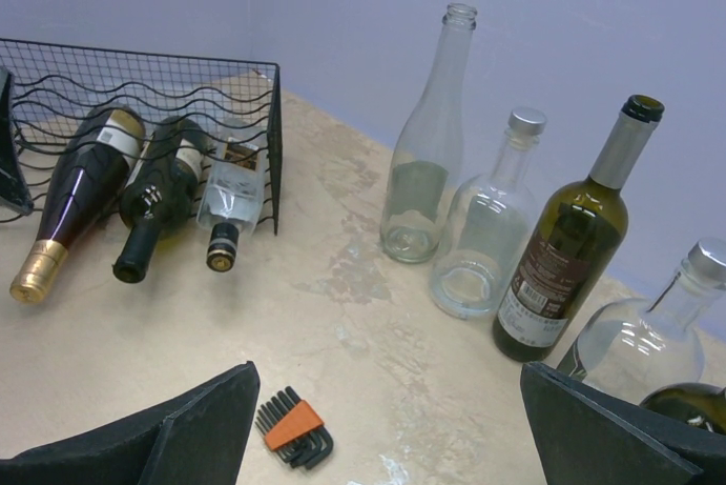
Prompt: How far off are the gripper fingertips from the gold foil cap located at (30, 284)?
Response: Around 448 millimeters.

